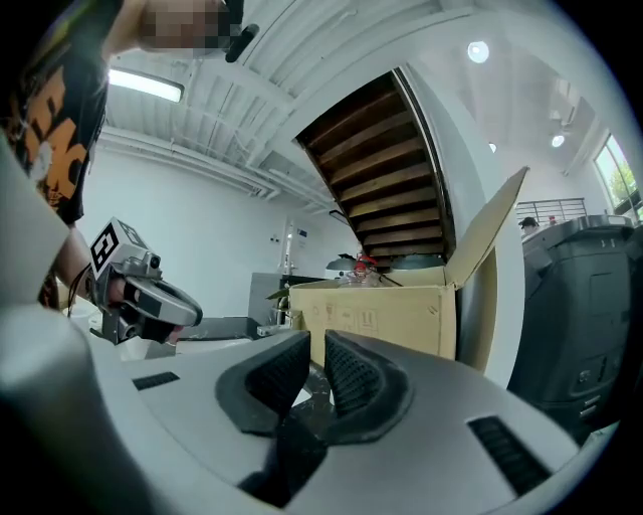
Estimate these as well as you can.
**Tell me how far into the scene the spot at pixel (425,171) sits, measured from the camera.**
1.27 m.

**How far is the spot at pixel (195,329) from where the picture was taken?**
0.52 m.

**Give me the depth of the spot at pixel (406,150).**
1.22 m.

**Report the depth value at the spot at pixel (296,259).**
3.16 m.

